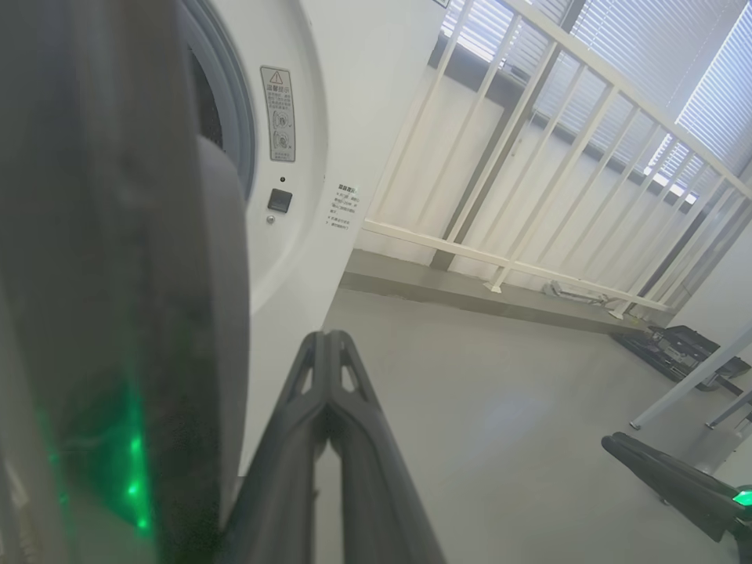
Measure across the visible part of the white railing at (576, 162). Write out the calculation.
Physical size ≈ 75.1 cm
Endpoints: (522, 271), (621, 74)
Size in pixels = √((621 - 522)² + (271 - 74)²) = 220 px
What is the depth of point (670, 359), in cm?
164.3
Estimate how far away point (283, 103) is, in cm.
35.9
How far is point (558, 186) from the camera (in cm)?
140.0
